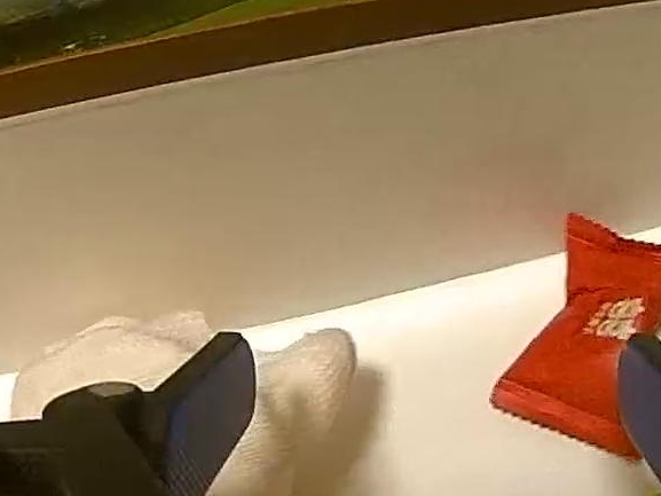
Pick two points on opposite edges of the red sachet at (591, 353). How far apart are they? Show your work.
Physical span ≈ 6.1 cm
Edges: (560, 434), (636, 241)
Apparent span = √((636 − 560)² + (434 − 241)²) = 207 px
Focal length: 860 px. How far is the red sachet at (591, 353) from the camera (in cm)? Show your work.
Distance = focal length × physical span ÷ apparent span = 860 × 6.1 ÷ 207 = 25.3 cm
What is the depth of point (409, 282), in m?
0.265
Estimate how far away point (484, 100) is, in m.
0.216
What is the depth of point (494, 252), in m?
0.268
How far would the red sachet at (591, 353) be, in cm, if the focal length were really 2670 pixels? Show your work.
Distance = focal length × physical span ÷ apparent span = 2670 × 6.1 ÷ 207 = 78.7 cm
